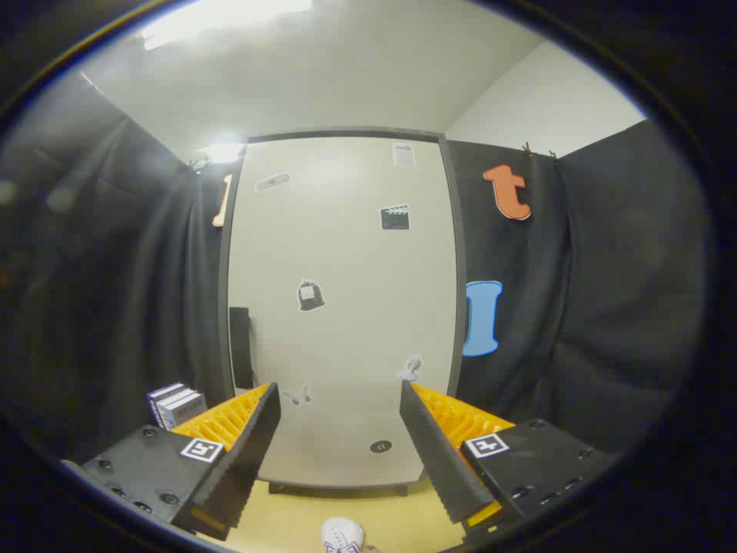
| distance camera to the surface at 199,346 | 92 centimeters. |
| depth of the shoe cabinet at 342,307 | 36 centimeters. |
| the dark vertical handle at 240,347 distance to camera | 32 centimeters. |
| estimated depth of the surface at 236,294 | 35 centimeters. |
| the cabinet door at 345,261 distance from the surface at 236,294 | 18 centimeters. |
